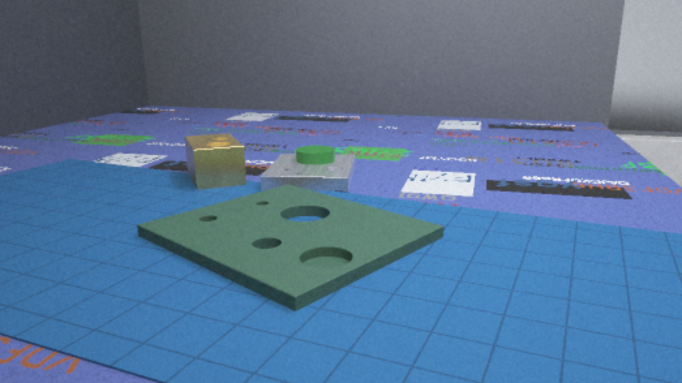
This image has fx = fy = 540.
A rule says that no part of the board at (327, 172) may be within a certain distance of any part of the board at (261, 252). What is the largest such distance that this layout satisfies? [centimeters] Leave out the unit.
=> 1.0
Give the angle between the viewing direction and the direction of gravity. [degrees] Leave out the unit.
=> 74
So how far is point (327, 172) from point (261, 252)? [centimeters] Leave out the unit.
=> 17.9
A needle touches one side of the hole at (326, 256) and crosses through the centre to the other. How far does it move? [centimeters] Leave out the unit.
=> 3.2
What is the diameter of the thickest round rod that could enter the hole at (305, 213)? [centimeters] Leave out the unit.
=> 3.7
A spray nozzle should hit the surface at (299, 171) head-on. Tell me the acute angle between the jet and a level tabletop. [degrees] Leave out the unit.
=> 88
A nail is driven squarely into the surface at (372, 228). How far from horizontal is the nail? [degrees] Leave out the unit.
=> 90
